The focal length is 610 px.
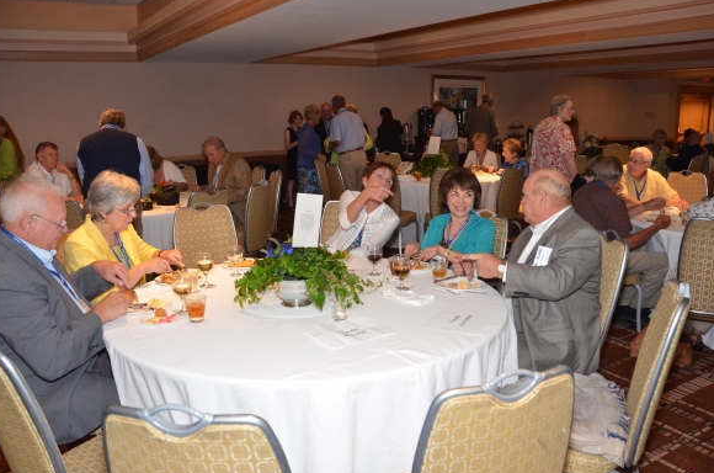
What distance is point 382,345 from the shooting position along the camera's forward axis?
2.12 metres

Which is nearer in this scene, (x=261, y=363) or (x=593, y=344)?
(x=261, y=363)

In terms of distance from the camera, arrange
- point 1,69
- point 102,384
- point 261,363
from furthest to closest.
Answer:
point 1,69
point 102,384
point 261,363

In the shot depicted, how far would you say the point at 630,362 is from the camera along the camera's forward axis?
3.96 meters

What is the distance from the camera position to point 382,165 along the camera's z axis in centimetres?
402

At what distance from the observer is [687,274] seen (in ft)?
11.9

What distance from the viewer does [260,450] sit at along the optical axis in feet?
4.16

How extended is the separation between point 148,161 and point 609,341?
161 inches

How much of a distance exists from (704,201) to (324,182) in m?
4.39

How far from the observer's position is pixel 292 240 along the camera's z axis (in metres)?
2.52

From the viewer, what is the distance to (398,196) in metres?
6.32

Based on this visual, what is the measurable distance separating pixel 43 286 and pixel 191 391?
71 cm

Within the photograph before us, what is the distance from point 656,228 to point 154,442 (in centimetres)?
401

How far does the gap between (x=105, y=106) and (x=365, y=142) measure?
4599mm

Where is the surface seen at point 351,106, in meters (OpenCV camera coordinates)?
(-0.08, -1.98, 9.34)

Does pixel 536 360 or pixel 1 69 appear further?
pixel 1 69

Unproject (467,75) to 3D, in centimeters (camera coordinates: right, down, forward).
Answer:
(266, -388, 1477)

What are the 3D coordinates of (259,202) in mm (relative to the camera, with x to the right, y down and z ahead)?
(-851, -294, 5312)

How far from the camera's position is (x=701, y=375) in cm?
380

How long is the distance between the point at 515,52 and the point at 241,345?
898 centimetres

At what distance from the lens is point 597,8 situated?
8.18m

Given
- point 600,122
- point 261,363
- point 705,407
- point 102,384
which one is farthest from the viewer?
point 600,122

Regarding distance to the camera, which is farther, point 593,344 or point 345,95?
point 345,95
